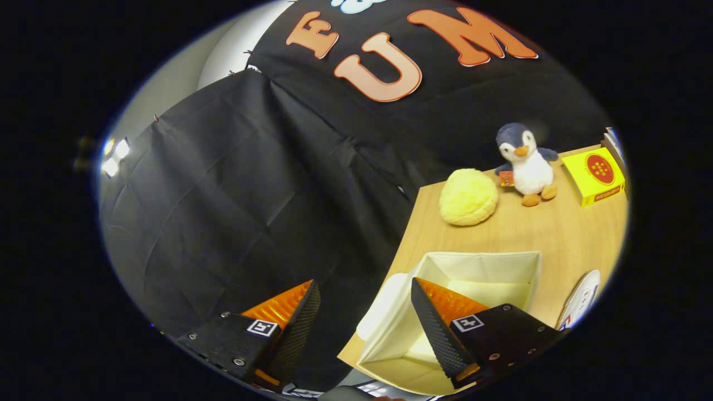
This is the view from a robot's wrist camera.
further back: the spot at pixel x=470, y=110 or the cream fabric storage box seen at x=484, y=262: spot at pixel x=470, y=110
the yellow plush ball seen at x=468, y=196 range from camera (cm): 38.3
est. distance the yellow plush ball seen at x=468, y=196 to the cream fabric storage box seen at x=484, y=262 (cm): 21.1
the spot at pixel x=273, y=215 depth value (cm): 71.4
